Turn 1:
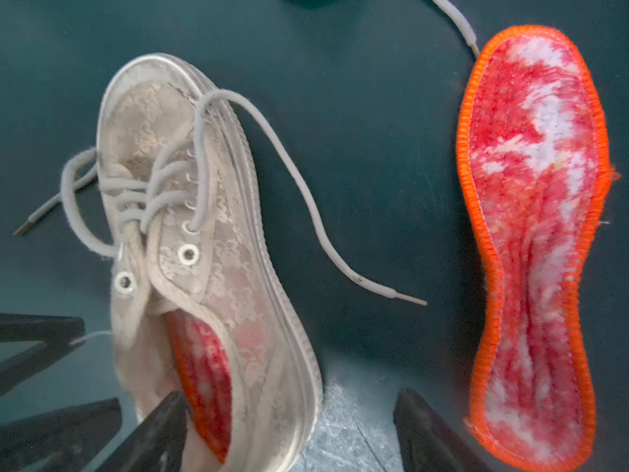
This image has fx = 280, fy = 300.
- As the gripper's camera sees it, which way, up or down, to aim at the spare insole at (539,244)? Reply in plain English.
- Move the hand up.
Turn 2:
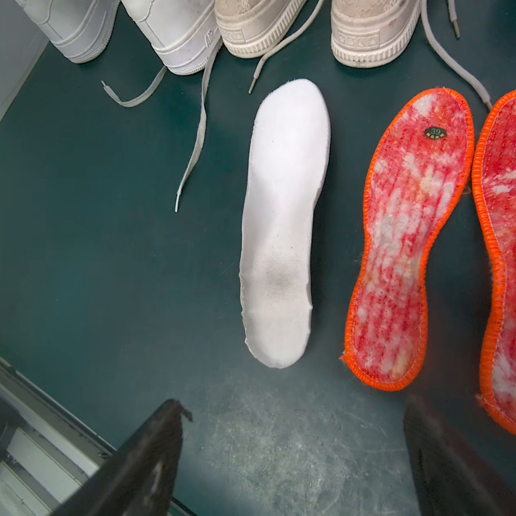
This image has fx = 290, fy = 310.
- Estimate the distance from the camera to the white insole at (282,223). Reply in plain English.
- 25.4 cm from the camera.
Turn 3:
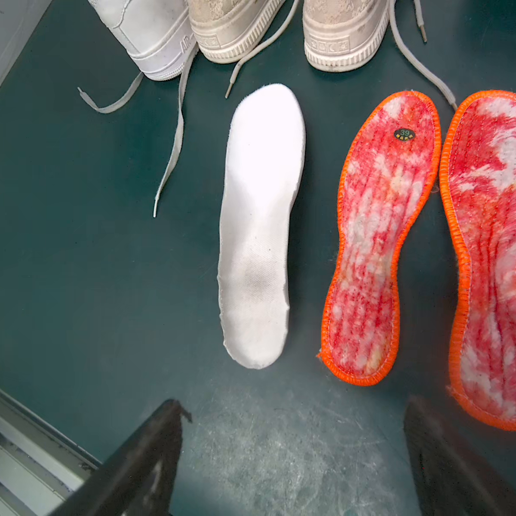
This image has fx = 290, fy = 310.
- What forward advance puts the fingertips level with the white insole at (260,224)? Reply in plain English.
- 17.7 cm forward.
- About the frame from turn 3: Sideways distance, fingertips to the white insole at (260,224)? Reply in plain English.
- Just about 2.9 cm to the left.
